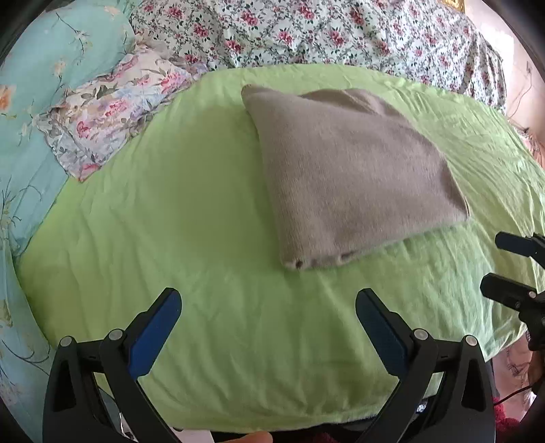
If I'm looking through this camera, how far away is the spot at (410, 256) (cm)? Tell me briefly.

I'd say 17.8 centimeters.

distance from camera to the spot at (192, 354) (cm)? Tell me briefly.

It's about 14.8 centimeters away.

Estimate how far from the lens the spot at (407, 316) is. Measure in cm. Tell me briefly.

Roughly 14.6 centimeters from the viewpoint.

